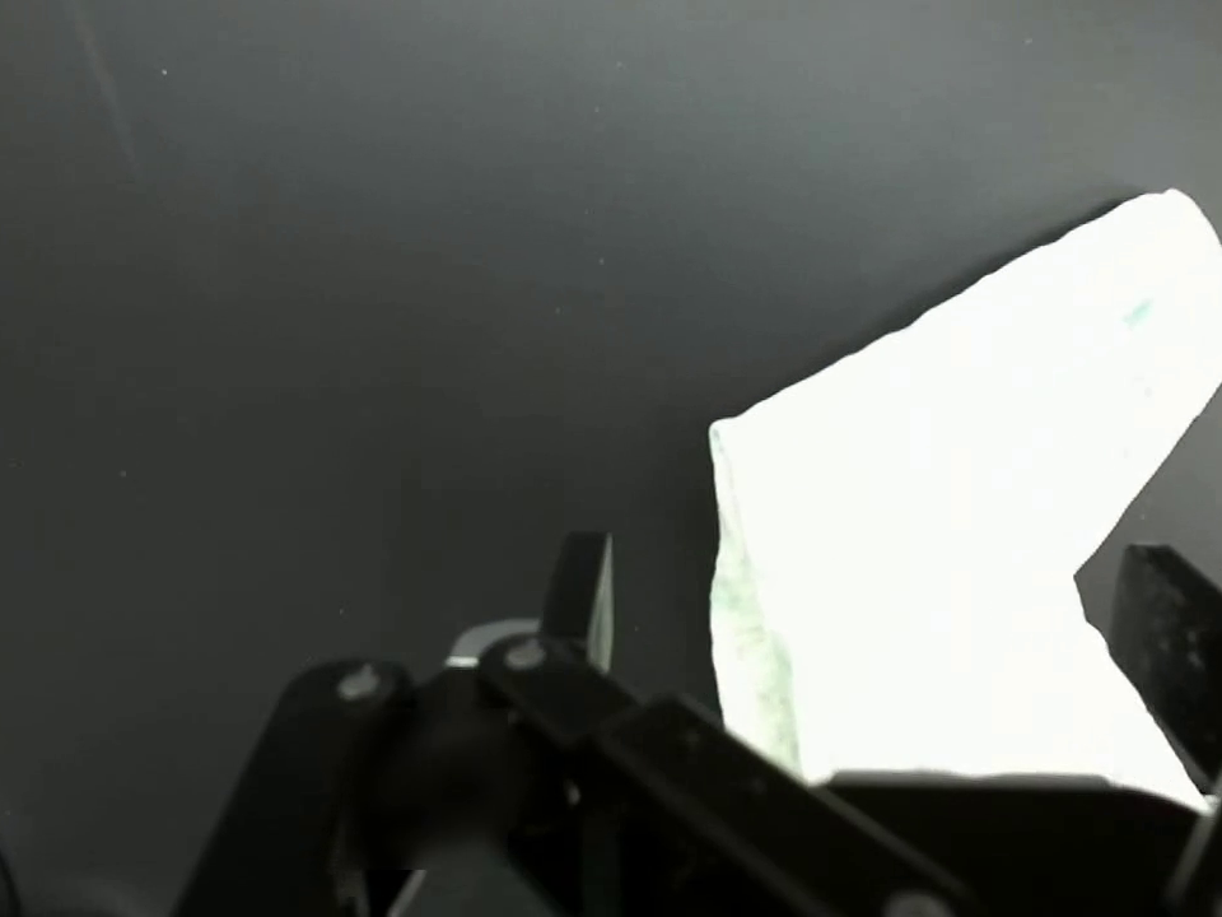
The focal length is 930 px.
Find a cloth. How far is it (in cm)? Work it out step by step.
Location: (932, 475)
Edge pixels: (714, 467), (1136, 495)
Apparent size = sqrt((1136 - 714)^2 + (495 - 467)^2) = 423 px
Actual size: about 13.2 cm
Depth = focal length * actual size / apparent size = 930 * 13.2 / 423 = 29.0 cm
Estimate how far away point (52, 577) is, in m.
0.328
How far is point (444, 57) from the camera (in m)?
0.280
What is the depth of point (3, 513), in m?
0.324
